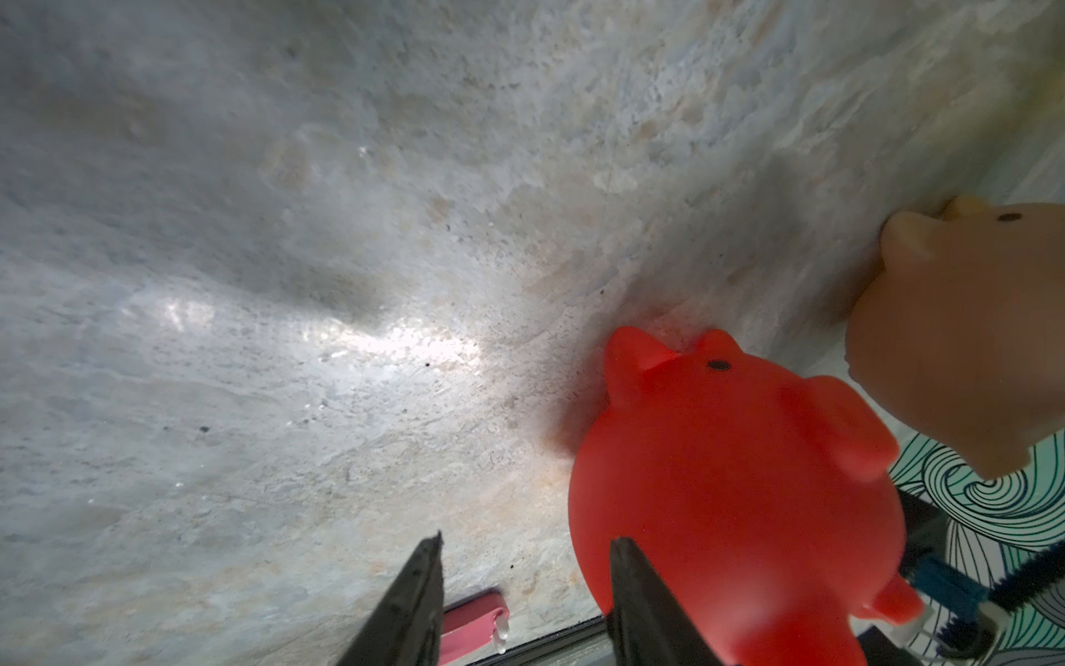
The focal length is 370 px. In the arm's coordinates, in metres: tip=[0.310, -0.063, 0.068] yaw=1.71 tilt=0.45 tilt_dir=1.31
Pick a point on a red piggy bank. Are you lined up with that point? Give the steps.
Red piggy bank: pixel (734, 459)
Going straight down, the gripper lands at: (460, 394)
Offset right in the image ≈ 0.066 m
Offset up in the image ≈ 0.004 m
Image right, in the arm's axes = (cos(yaw), sin(yaw)) = (cos(1.71), sin(1.71)) = (-0.139, 0.990)
Image up, in the arm's axes = (-sin(yaw), cos(yaw)) = (-0.990, -0.139)
Move = offset right × image right + offset up × image up = 0.066 × (-0.139, 0.990) + 0.004 × (-0.990, -0.139) = (-0.013, 0.065) m
Target = tip + move = (0.310, -0.063) + (-0.013, 0.065) = (0.297, 0.002) m
Distance to move = √((-0.013)² + 0.065²) = 0.066 m
Lined up (within 0.02 m)? 0.066 ≥ 0.02, so no
